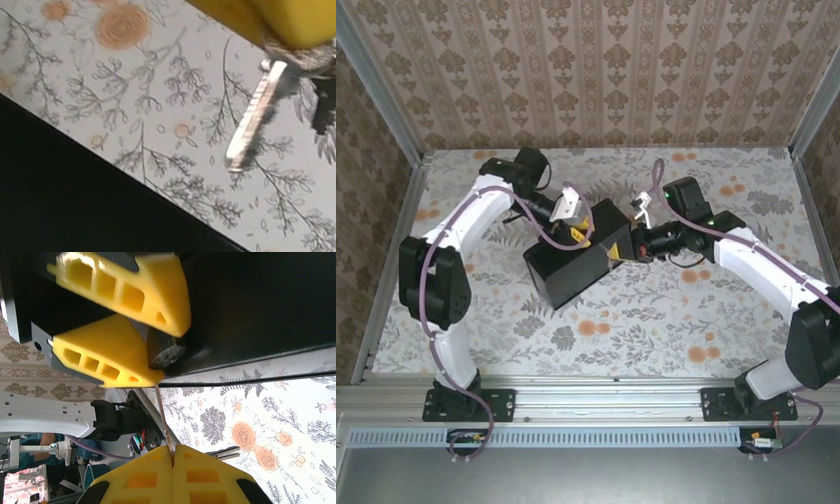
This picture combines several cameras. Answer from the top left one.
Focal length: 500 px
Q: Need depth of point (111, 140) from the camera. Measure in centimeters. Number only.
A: 32.6
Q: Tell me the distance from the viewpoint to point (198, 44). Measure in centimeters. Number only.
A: 34.5
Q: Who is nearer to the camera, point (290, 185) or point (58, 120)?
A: point (290, 185)
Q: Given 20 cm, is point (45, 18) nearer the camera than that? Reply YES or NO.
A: NO
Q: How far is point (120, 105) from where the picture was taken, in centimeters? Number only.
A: 33.6
